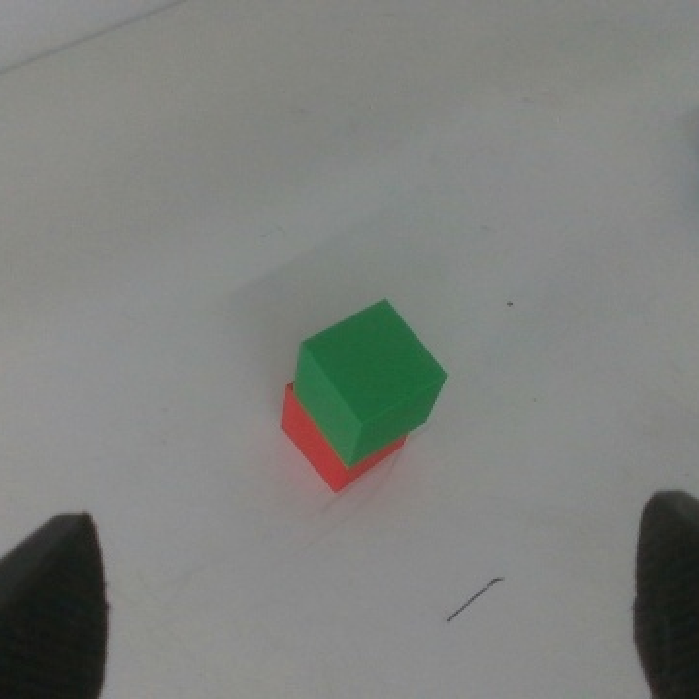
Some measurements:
Q1. Could you tell me how far to the left or right the red cube seen at (313, 441) is from the fingers?
A1. left 0.022 metres

Q2. Give the straight-line distance between the green cube seen at (371, 369) and the tool tip.
A2. around 0.296 metres

Q3. What is the projected distance from the fingertips to the red cube seen at (313, 441) along the approach direction?
A3. around 0.330 metres

